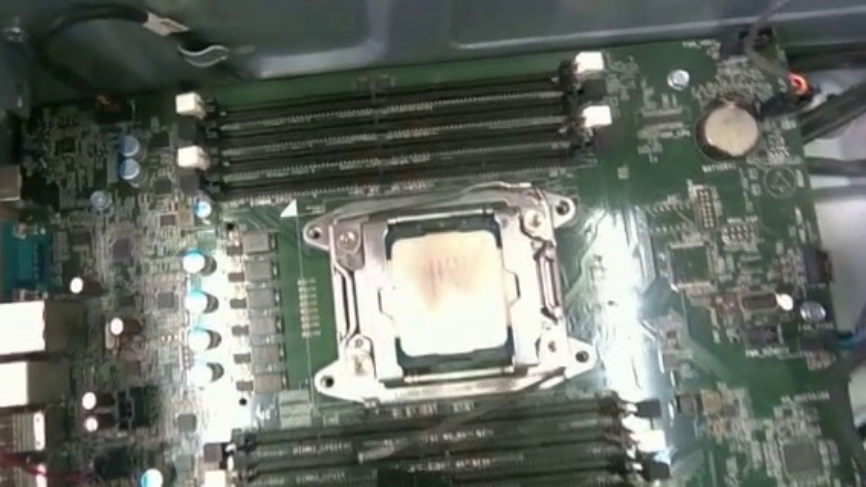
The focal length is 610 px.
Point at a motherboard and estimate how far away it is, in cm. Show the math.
Location: (527, 278)
Opposite edges: (71, 392), (831, 323)
Size in the image = √((831 − 71)² + (392 − 323)²) = 763 px
Physical size ≈ 28.8 cm
Distance = focal length × physical size ÷ size in the image = 610 × 28.8 ÷ 763 = 23.0 cm
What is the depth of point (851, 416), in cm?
22.1
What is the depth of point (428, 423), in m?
0.22
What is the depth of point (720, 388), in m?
0.22
